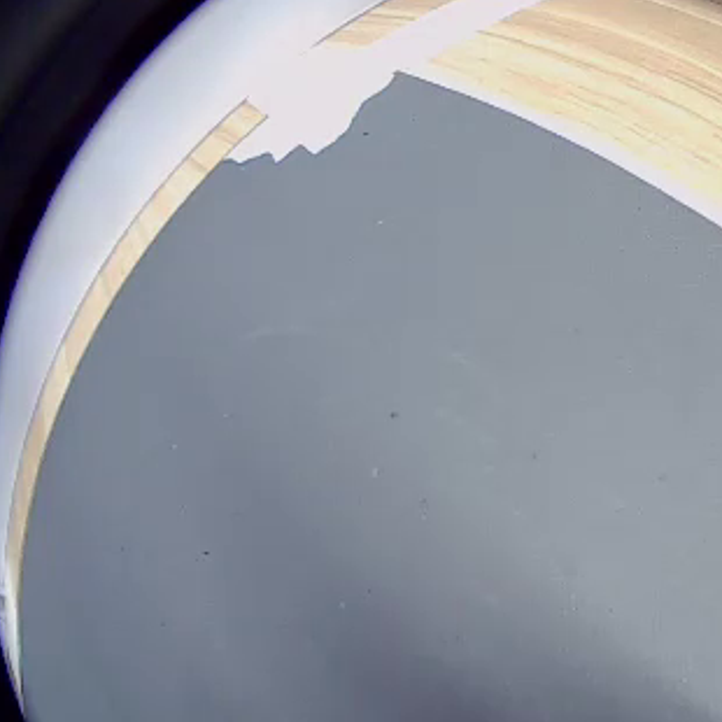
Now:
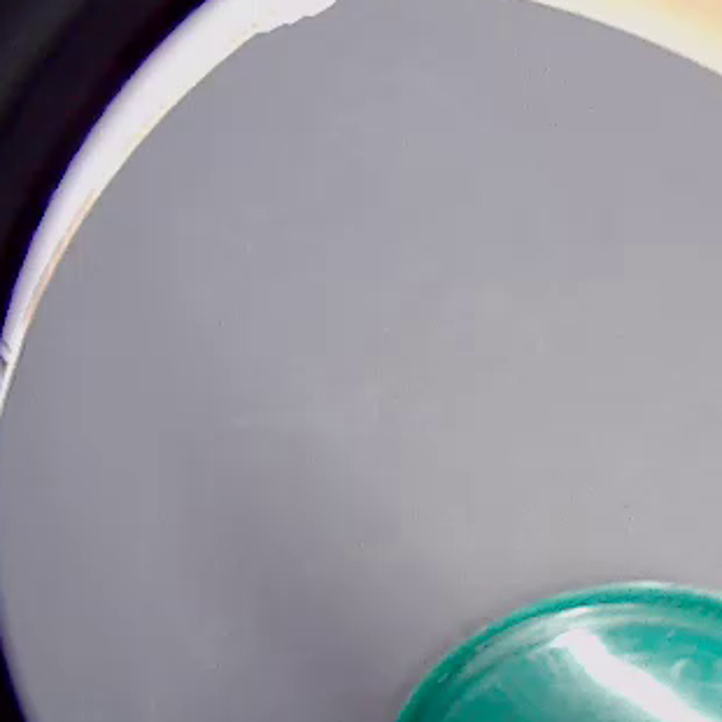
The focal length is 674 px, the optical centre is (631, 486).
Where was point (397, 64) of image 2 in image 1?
[567, 425]
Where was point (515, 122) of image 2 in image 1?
out of view
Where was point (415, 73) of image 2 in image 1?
[621, 477]
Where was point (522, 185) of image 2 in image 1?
out of view
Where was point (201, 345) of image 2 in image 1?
out of view
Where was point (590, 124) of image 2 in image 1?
out of view
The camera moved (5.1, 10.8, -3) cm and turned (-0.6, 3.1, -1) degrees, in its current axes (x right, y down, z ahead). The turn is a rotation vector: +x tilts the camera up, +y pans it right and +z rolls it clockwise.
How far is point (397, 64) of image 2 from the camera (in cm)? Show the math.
In image 1: (567, 425)
Lens distortion: too large to triangulate
Depth by eye ≈ 12.8 cm
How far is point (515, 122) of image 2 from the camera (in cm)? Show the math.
In image 1: out of view, so can't triangulate
Depth by eye ≈ 12.4 cm
